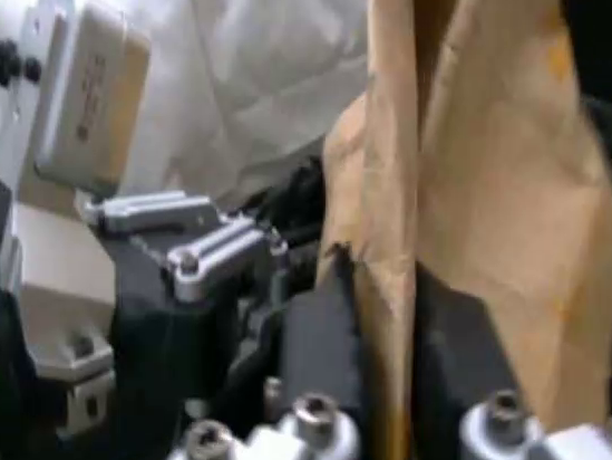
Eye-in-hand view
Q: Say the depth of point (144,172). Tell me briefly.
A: Point (144,172) sits about 38.8 cm away.
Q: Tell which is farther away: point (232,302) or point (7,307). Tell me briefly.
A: Point (232,302), by depth.
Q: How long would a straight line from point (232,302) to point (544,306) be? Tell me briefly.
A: Around 10.3 cm, point to point.
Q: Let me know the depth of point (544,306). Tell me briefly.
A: Roughly 14.1 cm.
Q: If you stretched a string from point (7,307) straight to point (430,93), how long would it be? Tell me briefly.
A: The distance is about 12.7 cm.
